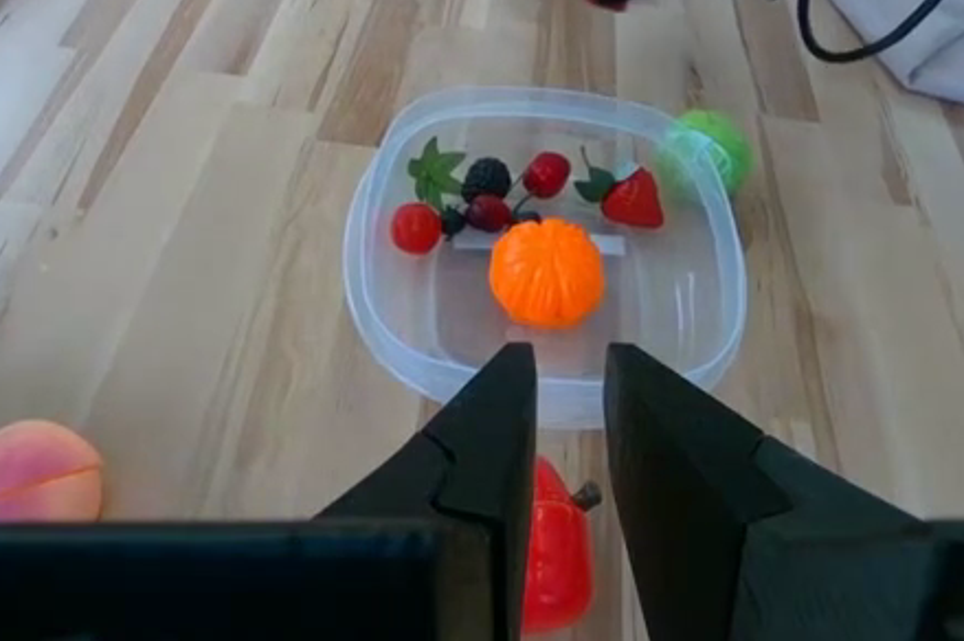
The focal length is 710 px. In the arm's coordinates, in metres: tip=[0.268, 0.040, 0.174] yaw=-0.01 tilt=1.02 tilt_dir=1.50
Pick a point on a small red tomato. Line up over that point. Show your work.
Small red tomato: pixel (416, 229)
Where the gripper would land: (495, 634)
Error right in the picture ≈ -0.044 m
Error up in the picture ≈ 0.171 m
Picture right, in the arm's axes = (cos(yaw), sin(yaw)) = (cos(-0.01), sin(-0.01)) = (1.000, -0.010)
Picture up, in the arm's axes = (-sin(yaw), cos(yaw)) = (0.010, 1.000)
Move = error right * picture right + error up * picture up = -0.044 * (1.000, -0.010) + 0.171 * (0.010, 1.000) = (-0.042, 0.171) m
Goal = tip + move = (0.268, 0.040) + (-0.042, 0.171) = (0.226, 0.211) m
Length of the move = sqrt((-0.042)^2 + 0.171^2) = 0.176 m
Lined up already (within 0.02 m)? 0.176 >= 0.02, so no
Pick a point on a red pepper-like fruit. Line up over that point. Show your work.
Red pepper-like fruit: pixel (558, 554)
Where the gripper would land: (495, 634)
Error right in the picture ≈ 0.019 m
Error up in the picture ≈ 0.018 m
Picture right, in the arm's axes = (cos(yaw), sin(yaw)) = (cos(-0.01), sin(-0.01)) = (1.000, -0.010)
Picture up, in the arm's axes = (-sin(yaw), cos(yaw)) = (0.010, 1.000)
Move = error right * picture right + error up * picture up = 0.019 * (1.000, -0.010) + 0.018 * (0.010, 1.000) = (0.019, 0.018) m
Goal = tip + move = (0.268, 0.040) + (0.019, 0.018) = (0.287, 0.058) m
Length of the move = sqrt(0.019^2 + 0.018^2) = 0.026 m
Lined up already (within 0.02 m)? 0.026 >= 0.02, so no
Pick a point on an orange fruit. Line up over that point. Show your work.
Orange fruit: pixel (547, 264)
Where the gripper would land: (495, 634)
Error right in the picture ≈ 0.017 m
Error up in the picture ≈ 0.139 m
Picture right, in the arm's axes = (cos(yaw), sin(yaw)) = (cos(-0.01), sin(-0.01)) = (1.000, -0.010)
Picture up, in the arm's axes = (-sin(yaw), cos(yaw)) = (0.010, 1.000)
Move = error right * picture right + error up * picture up = 0.017 * (1.000, -0.010) + 0.139 * (0.010, 1.000) = (0.018, 0.139) m
Goal = tip + move = (0.268, 0.040) + (0.018, 0.139) = (0.286, 0.179) m
Length of the move = sqrt(0.018^2 + 0.139^2) = 0.140 m
Lined up already (within 0.02 m)? 0.140 >= 0.02, so no
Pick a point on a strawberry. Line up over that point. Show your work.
Strawberry: pixel (626, 196)
Where the gripper would land: (495, 634)
Error right in the picture ≈ 0.060 m
Error up in the picture ≈ 0.195 m
Picture right, in the arm's axes = (cos(yaw), sin(yaw)) = (cos(-0.01), sin(-0.01)) = (1.000, -0.010)
Picture up, in the arm's axes = (-sin(yaw), cos(yaw)) = (0.010, 1.000)
Move = error right * picture right + error up * picture up = 0.060 * (1.000, -0.010) + 0.195 * (0.010, 1.000) = (0.062, 0.194) m
Goal = tip + move = (0.268, 0.040) + (0.062, 0.194) = (0.330, 0.234) m
Length of the move = sqrt(0.062^2 + 0.194^2) = 0.204 m
Lined up already (within 0.02 m)? 0.204 >= 0.02, so no
